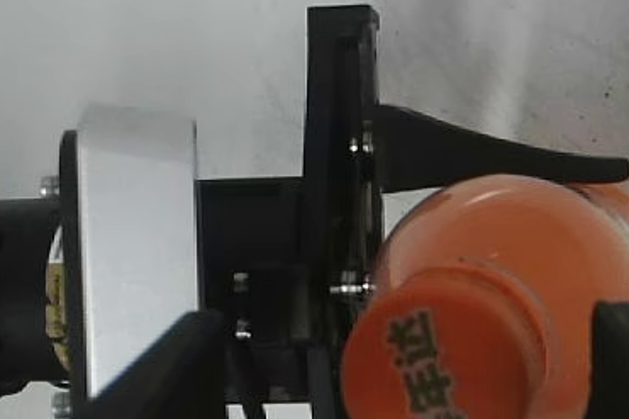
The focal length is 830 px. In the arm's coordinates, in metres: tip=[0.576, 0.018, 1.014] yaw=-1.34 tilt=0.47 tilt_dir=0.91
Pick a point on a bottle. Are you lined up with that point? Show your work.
Bottle: at (468, 348)
Where the gripper would land: (409, 372)
Error right in the image ≈ 0.009 m
Error up in the image ≈ 0.004 m
Image right, in the arm's axes = (cos(yaw), sin(yaw)) = (cos(-1.34), sin(-1.34)) = (0.229, -0.973)
Image up, in the arm's axes = (-sin(yaw), cos(yaw)) = (0.973, 0.229)
Move = error right × image right + error up × image up = 0.009 × (0.229, -0.973) + 0.004 × (0.973, 0.229) = (0.006, -0.008) m
Goal = tip + move = (0.576, 0.018) + (0.006, -0.008) = (0.582, 0.010) m
Distance to move = √(0.006² + (-0.008)²) = 0.010 m
Lined up (within 0.02 m)? 0.010 < 0.02, so yes
